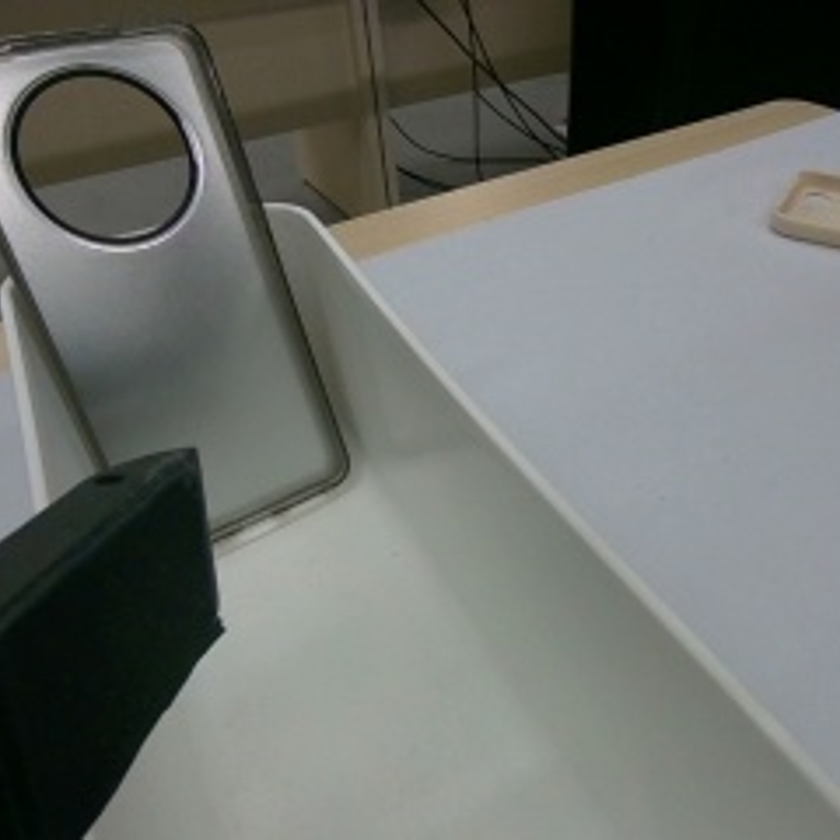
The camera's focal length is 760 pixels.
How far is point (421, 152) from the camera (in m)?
2.277
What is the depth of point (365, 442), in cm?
28.6
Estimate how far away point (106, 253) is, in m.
0.238
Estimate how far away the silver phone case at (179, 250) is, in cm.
23.8
